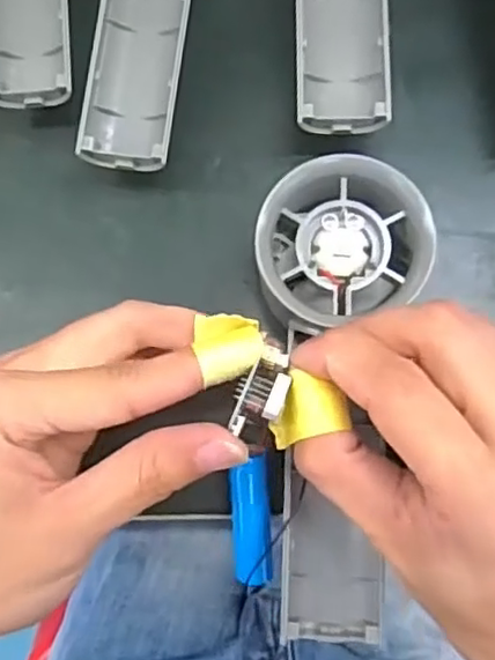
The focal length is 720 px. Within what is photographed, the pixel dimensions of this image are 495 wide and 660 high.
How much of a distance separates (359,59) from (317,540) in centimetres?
18.1

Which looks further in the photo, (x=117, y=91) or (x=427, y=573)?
(x=117, y=91)

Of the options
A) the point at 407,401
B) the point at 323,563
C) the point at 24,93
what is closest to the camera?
the point at 407,401

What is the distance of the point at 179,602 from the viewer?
42.7 cm

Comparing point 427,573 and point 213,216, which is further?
point 213,216

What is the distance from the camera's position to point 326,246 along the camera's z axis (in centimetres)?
24.5

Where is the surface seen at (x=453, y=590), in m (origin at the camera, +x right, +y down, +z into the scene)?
(0.056, 0.071, 0.201)

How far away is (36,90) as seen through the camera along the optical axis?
0.914 feet

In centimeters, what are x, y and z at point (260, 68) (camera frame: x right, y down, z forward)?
(0.5, -11.3, 30.8)

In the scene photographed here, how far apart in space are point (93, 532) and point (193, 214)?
13.7cm

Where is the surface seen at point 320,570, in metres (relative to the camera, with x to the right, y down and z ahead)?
(0.025, 0.083, 0.250)

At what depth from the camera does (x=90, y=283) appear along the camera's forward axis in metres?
0.289

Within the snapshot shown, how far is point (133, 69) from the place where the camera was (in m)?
0.276

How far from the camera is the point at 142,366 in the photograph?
0.214 metres

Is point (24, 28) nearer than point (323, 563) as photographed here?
No

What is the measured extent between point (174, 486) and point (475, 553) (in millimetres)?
87

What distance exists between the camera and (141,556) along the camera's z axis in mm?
437

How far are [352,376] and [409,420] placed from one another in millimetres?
20

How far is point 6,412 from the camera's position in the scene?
0.678 feet

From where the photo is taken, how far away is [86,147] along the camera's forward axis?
10.50 inches

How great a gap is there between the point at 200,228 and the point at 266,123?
5.3 cm

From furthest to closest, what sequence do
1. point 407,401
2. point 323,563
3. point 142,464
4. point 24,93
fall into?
point 24,93 → point 323,563 → point 142,464 → point 407,401

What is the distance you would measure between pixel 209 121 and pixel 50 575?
19.0cm
